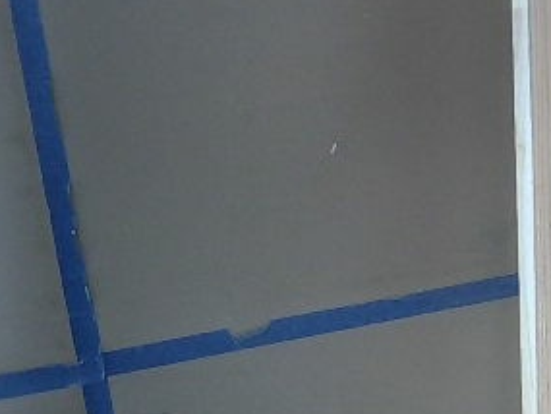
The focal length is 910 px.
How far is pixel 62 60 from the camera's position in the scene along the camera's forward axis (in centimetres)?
34.4

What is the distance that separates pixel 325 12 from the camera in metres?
0.353

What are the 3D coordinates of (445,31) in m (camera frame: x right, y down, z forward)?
(0.068, -0.070, 0.360)

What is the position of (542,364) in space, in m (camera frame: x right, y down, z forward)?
(0.109, 0.065, 0.361)

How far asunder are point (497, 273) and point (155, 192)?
0.477ft

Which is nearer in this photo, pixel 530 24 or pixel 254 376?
pixel 530 24

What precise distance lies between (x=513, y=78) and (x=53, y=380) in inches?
8.61

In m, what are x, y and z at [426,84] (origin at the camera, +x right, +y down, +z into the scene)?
(0.061, -0.050, 0.361)

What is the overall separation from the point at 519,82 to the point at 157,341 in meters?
0.178

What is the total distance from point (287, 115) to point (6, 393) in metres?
0.151

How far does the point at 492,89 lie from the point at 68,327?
0.631 ft

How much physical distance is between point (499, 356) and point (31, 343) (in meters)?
0.191

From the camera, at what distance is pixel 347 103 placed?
0.358 meters

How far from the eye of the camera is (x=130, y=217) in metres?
0.354

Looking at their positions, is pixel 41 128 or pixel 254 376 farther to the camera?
pixel 254 376

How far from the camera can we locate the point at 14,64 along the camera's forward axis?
1.121ft

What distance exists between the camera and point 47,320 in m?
0.356

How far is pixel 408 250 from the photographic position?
0.370 m

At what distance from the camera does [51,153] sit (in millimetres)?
347

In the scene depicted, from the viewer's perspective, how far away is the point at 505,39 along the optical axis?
36.4 cm
